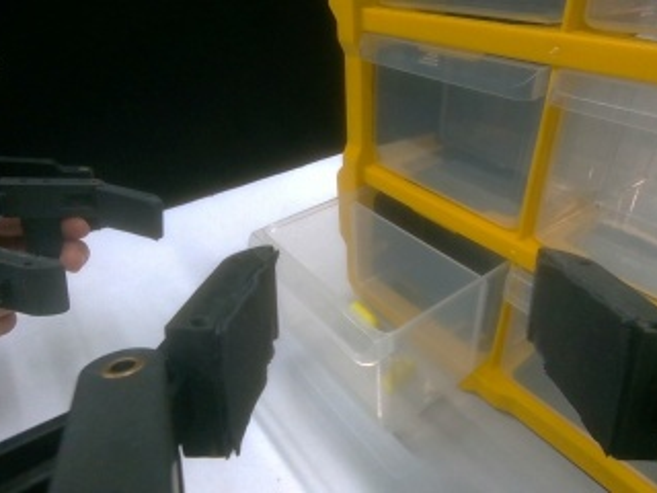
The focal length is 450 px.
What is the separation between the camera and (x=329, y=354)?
29.4cm

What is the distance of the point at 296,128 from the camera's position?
1.947 feet

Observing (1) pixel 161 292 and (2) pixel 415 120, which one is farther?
(1) pixel 161 292

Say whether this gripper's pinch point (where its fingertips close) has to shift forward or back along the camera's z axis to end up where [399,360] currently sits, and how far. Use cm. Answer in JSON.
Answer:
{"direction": "forward", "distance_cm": 9.5}

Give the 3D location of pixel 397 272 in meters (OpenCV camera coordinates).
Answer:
(0.045, 0.017, 0.289)

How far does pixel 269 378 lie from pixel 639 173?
0.809 ft

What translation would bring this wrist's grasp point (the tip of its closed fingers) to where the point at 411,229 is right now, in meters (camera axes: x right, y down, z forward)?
(0.037, -0.018, 0.179)

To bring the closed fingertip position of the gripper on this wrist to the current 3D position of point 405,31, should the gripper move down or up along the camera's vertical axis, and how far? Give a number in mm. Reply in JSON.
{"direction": "up", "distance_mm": 117}

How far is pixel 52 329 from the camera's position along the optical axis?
0.36 meters

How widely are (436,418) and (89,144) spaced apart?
43.1cm

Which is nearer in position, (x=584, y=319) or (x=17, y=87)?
(x=584, y=319)

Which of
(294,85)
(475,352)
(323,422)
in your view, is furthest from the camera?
(294,85)

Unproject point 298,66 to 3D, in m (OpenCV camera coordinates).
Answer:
(-0.036, -0.223, 0.557)

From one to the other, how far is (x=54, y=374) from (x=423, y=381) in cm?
25.8

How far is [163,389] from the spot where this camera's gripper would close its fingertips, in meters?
0.07

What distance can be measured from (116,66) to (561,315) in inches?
19.24

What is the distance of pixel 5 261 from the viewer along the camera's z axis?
0.606ft

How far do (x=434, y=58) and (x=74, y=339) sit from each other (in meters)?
0.32

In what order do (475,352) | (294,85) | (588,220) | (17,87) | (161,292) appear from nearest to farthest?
(588,220) → (475,352) → (161,292) → (17,87) → (294,85)

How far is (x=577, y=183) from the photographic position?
0.629 feet

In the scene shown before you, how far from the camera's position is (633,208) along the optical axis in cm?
17.6

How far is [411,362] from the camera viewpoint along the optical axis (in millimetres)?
214

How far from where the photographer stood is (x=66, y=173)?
0.27 m

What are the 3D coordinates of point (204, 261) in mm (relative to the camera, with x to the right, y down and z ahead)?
(-115, 14, 428)

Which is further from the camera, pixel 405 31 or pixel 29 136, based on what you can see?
pixel 29 136

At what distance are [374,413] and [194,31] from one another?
16.55 inches

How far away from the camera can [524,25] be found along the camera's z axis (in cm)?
17.9
